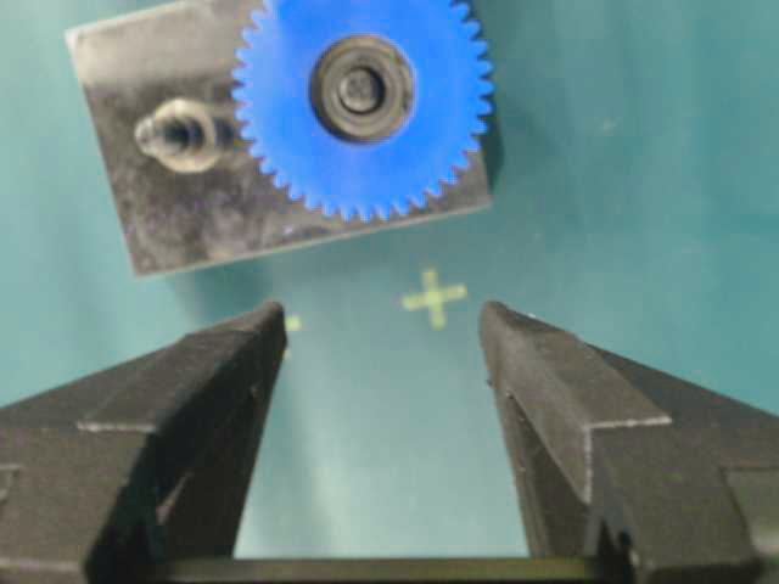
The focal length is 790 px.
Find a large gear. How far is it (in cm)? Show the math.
Pixel: (360, 142)
Opposite edges: (237, 110), (491, 110)
Size in pixels = 491 - 237 = 254 px
Actual size ~ 8.2 cm
Distance from the camera = focal length * actual size / size in pixels = 790 * 8.2 / 254 = 25.5 cm
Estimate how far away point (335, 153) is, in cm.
26.0
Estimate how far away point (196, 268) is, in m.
0.325
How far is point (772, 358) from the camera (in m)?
0.323
